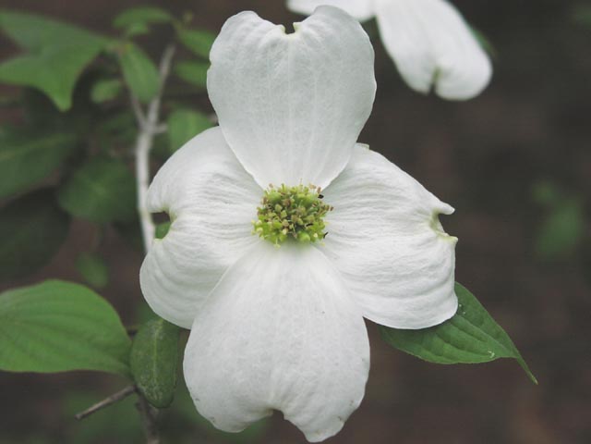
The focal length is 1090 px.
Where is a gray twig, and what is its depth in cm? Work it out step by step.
Position in the image: (106, 401)
Edge pixels: (76, 418), (135, 387)
Size in the image = √((135 − 76)² + (418 − 387)²) = 67 px
True size ≈ 1.2 cm
Depth = focal length × true size / size in the image = 1090 × 1.2 / 67 = 19.5 cm
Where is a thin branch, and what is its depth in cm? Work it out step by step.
Position in the image: (146, 146)
Edge pixels: (144, 248), (168, 46)
Size in the image = √((168 − 144)² + (248 − 46)²) = 203 px
True size ≈ 4.8 cm
Depth = focal length × true size / size in the image = 1090 × 4.8 / 203 = 25.8 cm
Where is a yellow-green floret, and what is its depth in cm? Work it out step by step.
Position in the image: (292, 215)
Edge pixels: (253, 221), (331, 209)
Size in the image = √((331 − 253)² + (221 − 209)²) = 79 px
True size ≈ 1.4 cm
Depth = focal length × true size / size in the image = 1090 × 1.4 / 79 = 19.3 cm
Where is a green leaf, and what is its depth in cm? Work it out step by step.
Position in the image: (459, 337)
Edge pixels: (379, 331), (512, 342)
Size in the image = √((512 − 379)² + (342 − 331)²) = 133 px
True size ≈ 2.4 cm
Depth = focal length × true size / size in the image = 1090 × 2.4 / 133 = 19.7 cm
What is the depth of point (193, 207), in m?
0.191
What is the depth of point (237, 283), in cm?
19.1
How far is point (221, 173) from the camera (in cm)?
19.6
